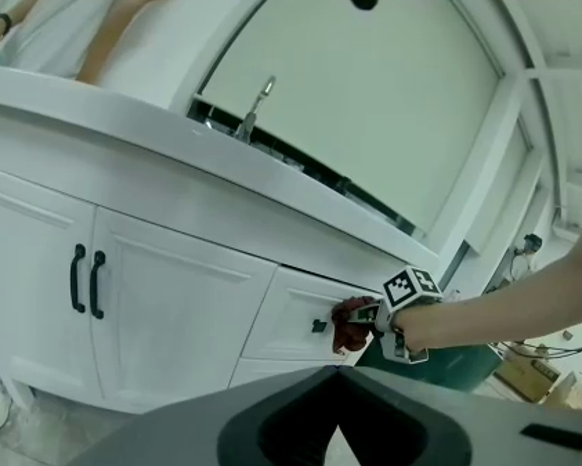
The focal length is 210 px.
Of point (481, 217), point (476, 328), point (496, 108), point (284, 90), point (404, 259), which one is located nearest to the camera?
point (476, 328)

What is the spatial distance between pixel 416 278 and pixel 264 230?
265mm

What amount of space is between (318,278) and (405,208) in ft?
3.465

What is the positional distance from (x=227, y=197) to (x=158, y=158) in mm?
111

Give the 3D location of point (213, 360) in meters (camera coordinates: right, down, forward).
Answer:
(-0.169, 0.253, 0.380)

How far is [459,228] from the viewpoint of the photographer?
120.1cm

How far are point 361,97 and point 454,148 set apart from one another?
0.808 meters

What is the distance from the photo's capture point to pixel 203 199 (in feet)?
1.005

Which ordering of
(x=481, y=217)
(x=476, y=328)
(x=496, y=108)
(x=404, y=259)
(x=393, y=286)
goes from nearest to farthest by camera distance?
(x=476, y=328), (x=393, y=286), (x=404, y=259), (x=496, y=108), (x=481, y=217)

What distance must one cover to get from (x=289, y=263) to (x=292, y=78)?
34.07 inches

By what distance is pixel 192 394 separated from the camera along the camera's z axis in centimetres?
38.9

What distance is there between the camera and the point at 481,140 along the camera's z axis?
1.153 meters

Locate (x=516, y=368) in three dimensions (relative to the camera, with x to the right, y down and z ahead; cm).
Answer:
(254.0, 148.9, 121.0)

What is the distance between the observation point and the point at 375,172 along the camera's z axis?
3.485 ft

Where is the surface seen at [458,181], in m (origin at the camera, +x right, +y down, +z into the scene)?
(1.199, -0.427, 1.242)

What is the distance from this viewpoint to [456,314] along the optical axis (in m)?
0.229

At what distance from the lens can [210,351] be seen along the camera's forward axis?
1.225ft

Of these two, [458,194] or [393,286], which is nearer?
[393,286]

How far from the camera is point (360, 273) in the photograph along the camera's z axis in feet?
1.379

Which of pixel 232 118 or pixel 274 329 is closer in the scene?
pixel 274 329

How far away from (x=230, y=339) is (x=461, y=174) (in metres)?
1.738

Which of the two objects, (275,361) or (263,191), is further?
(275,361)

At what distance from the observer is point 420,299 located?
284mm
